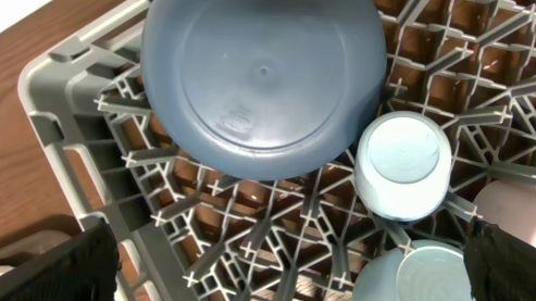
Is the small white cup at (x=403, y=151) located right or left of the gripper in the camera view?

right

If a person nudged the grey rack at (x=245, y=246) into line with the gripper, toward which side of the image would they nudge it?

right

Within the camera frame, is the grey rack at (x=245, y=246) situated up or down from the small white cup?

down

